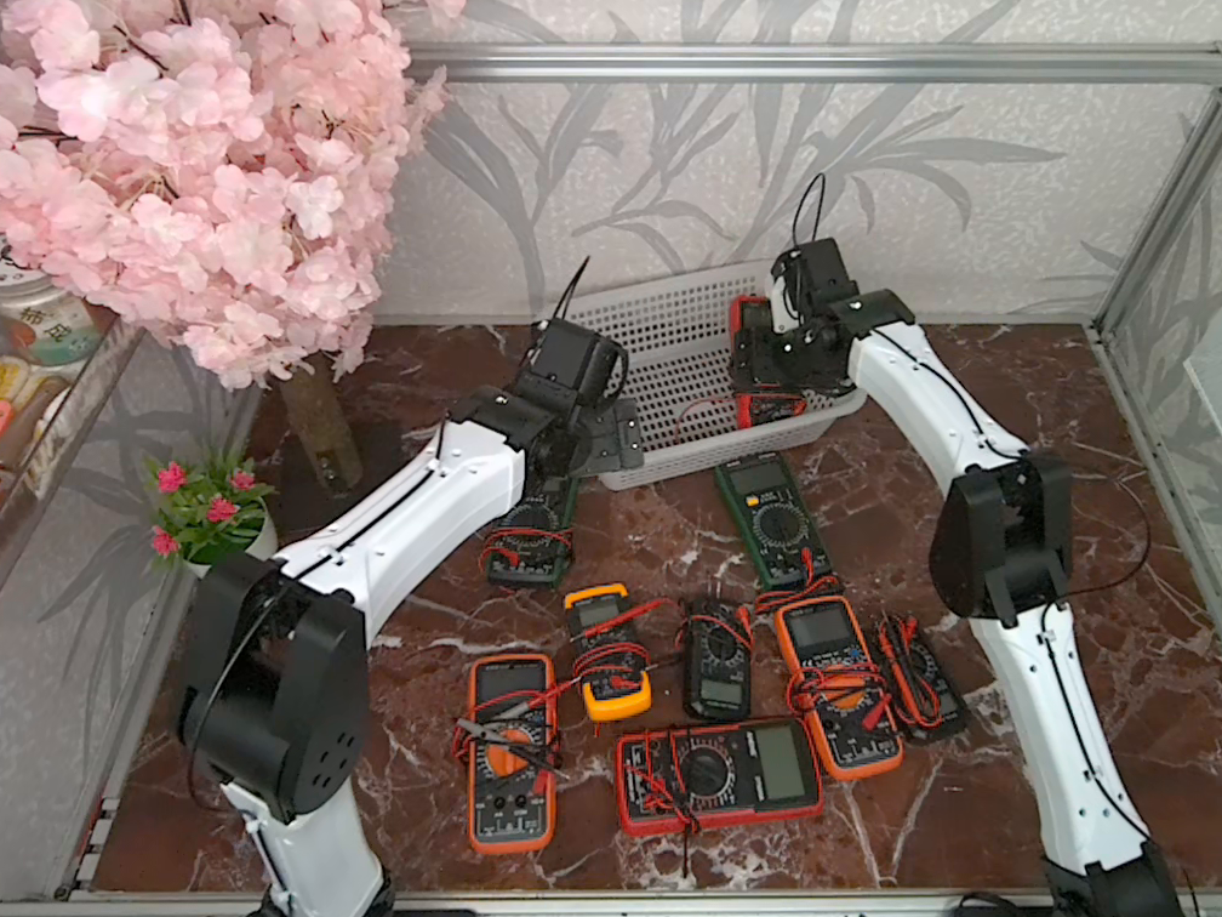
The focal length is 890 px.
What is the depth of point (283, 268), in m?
0.639
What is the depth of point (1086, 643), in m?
0.940
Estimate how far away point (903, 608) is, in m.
0.966
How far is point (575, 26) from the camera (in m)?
0.955
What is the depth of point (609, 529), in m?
1.025
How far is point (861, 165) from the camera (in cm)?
109.3
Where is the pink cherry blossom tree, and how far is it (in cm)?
(189, 104), 53.3 cm
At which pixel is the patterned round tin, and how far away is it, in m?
(66, 332), 0.737 m
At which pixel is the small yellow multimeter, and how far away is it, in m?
(620, 688), 0.858 m
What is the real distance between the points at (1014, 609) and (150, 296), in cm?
69.5
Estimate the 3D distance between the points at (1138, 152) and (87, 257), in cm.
110.2
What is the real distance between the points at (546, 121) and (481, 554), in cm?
50.2
